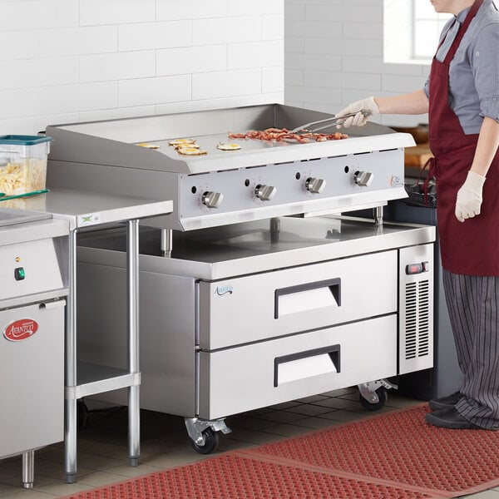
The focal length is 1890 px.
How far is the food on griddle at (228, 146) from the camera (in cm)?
708.0
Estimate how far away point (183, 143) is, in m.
7.307
